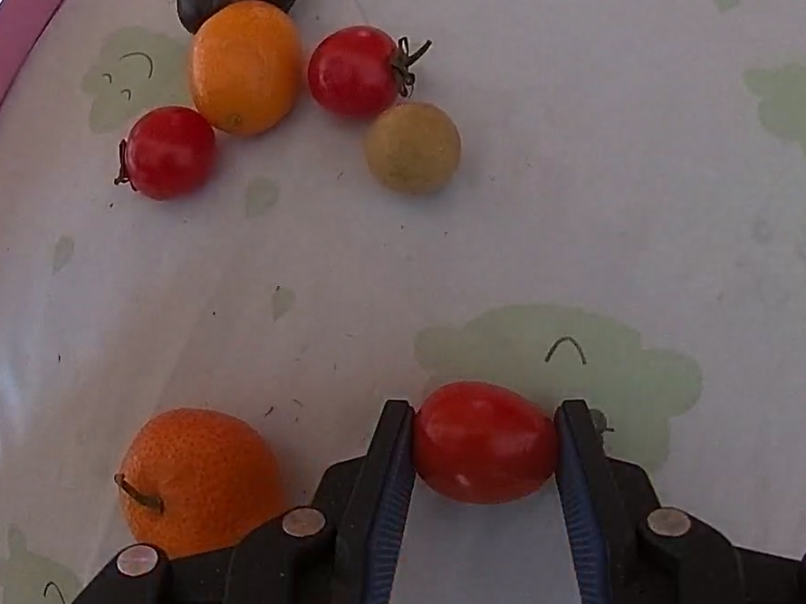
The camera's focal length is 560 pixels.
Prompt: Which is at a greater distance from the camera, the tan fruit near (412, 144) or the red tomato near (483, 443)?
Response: the tan fruit

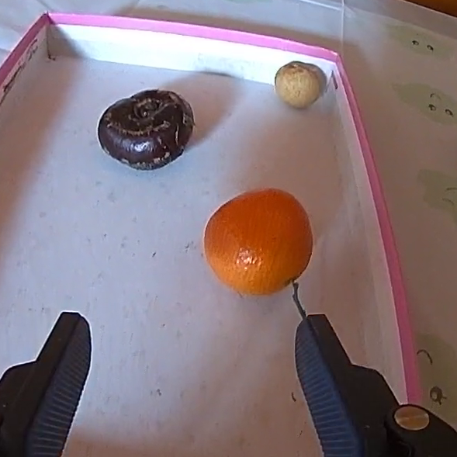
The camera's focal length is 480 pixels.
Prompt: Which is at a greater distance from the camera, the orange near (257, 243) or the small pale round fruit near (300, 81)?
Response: the small pale round fruit

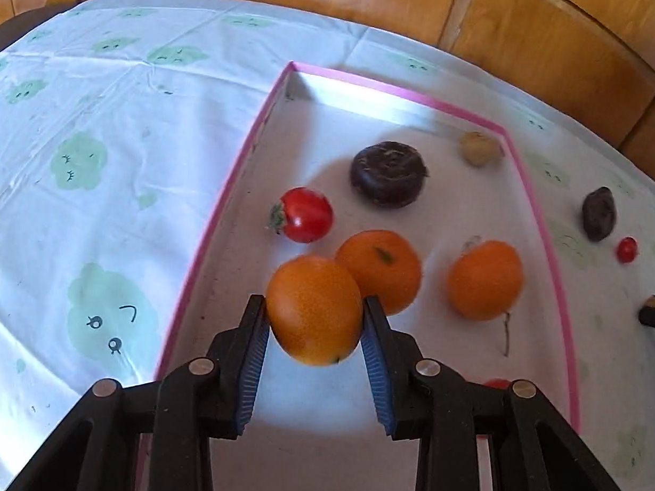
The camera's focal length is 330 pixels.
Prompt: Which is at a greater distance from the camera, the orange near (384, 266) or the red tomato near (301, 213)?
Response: the red tomato

